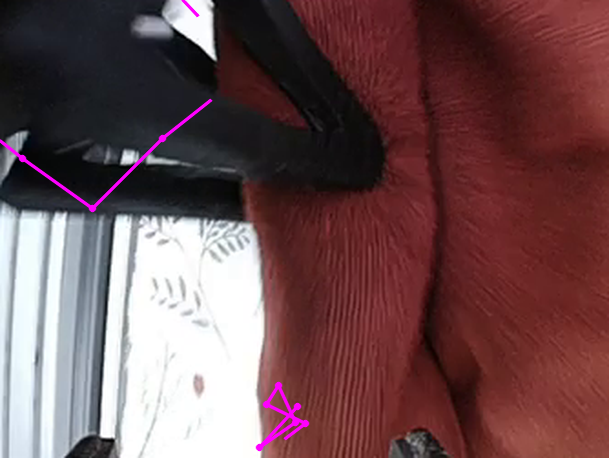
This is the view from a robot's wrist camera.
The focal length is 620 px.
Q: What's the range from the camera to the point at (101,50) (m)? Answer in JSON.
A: {"value_m": 0.085}
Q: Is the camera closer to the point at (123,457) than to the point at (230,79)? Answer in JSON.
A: {"value": false}
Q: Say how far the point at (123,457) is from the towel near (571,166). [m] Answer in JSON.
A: {"value_m": 0.189}
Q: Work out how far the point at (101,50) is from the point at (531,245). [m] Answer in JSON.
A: {"value_m": 0.103}
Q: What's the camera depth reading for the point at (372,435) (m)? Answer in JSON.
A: {"value_m": 0.129}
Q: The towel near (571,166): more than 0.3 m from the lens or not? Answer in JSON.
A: {"value": false}
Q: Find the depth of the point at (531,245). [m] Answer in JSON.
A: {"value_m": 0.138}
